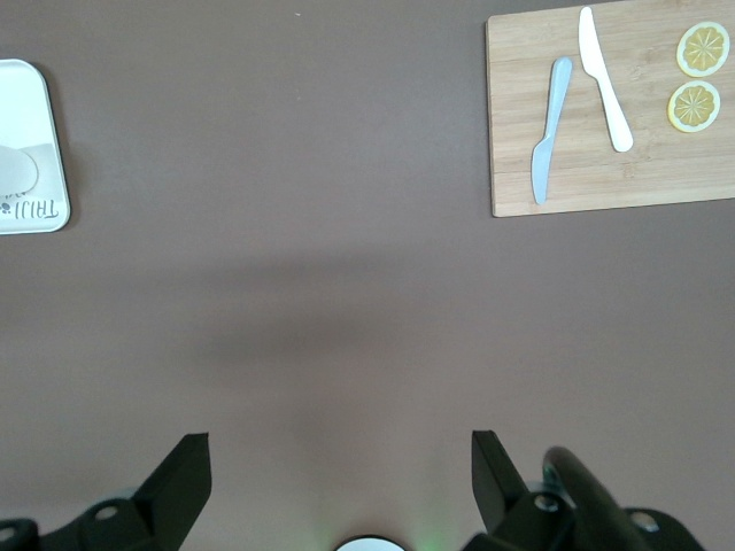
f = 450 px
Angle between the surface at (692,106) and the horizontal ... 1°
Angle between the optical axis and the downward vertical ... 11°
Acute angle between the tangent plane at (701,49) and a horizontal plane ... 1°
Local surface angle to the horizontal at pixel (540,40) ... 1°
